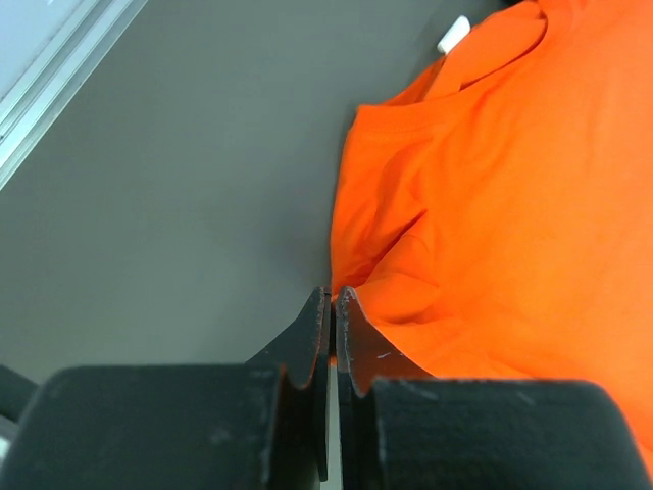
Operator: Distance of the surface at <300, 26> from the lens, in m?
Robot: around 0.310 m
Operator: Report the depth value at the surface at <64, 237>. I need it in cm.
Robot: around 27.8 cm
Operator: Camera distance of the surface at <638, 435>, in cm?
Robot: around 32.5 cm
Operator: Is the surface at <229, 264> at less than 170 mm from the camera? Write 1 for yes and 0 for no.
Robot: 0
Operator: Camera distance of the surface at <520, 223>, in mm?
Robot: around 322 mm
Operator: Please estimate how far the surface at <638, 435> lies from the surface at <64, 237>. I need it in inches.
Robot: around 18.6 in
